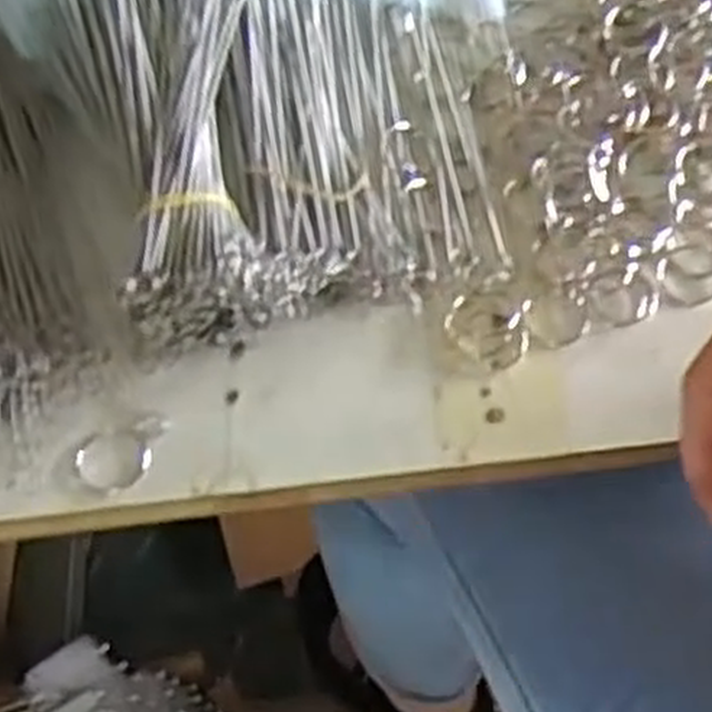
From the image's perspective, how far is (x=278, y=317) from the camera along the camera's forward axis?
40.5 centimetres

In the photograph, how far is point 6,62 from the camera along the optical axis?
1.479 ft

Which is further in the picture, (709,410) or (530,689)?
(530,689)

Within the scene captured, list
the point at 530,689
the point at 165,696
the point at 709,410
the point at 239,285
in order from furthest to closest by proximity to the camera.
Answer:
the point at 165,696
the point at 530,689
the point at 239,285
the point at 709,410

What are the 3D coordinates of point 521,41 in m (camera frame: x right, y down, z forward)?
(0.071, -0.135, 0.473)

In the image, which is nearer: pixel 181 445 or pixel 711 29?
pixel 181 445

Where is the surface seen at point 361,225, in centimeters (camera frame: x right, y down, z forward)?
(0.2, -4.9, 41.6)

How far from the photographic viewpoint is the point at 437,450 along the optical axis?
1.243 feet

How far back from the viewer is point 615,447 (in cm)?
37.6

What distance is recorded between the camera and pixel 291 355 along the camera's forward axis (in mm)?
404

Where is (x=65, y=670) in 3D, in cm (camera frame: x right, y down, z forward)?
(-15.4, 16.8, 60.8)

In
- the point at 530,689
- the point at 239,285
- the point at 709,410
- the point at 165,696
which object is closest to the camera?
the point at 709,410

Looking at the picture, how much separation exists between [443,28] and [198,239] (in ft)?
0.56

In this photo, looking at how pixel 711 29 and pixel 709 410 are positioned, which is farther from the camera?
pixel 711 29

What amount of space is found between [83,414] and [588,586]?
189 millimetres

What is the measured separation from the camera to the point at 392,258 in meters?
0.41

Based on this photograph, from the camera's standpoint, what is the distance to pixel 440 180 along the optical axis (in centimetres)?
43.7

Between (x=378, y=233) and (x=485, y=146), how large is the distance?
67 mm

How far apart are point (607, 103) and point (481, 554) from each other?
0.19m

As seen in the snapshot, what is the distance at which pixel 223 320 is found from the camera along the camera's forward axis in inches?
15.46

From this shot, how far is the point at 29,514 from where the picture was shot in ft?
1.26

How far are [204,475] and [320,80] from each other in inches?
6.67

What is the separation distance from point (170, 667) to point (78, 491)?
283mm
